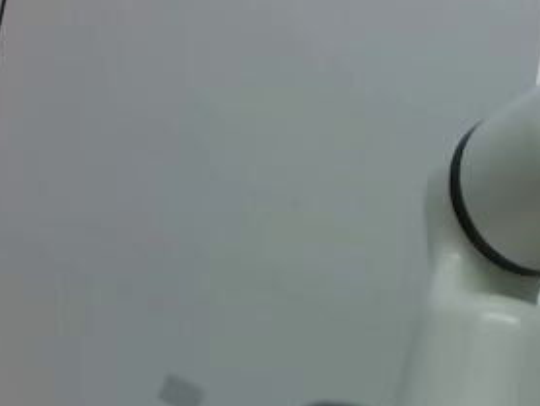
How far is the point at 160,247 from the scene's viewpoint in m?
0.84

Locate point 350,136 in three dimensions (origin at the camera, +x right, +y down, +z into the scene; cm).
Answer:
(5.6, -4.6, 84.1)

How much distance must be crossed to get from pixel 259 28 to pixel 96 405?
0.29 meters

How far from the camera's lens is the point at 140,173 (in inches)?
33.68

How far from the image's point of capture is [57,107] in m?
0.87

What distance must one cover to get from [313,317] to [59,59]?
268mm

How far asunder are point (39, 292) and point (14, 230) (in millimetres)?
50

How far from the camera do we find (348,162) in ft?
2.75

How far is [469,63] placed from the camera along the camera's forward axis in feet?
2.75

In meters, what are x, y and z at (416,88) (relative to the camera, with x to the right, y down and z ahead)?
(0.102, -0.079, 0.841)

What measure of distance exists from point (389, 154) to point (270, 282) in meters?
0.12

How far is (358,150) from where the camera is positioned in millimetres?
839

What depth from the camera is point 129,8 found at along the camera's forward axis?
34.60 inches

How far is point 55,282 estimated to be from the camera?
2.786 ft

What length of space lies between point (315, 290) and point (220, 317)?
70 millimetres

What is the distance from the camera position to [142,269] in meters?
0.84

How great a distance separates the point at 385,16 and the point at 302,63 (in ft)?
0.22

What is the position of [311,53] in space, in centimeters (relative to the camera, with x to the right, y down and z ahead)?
(2.9, -10.6, 85.6)
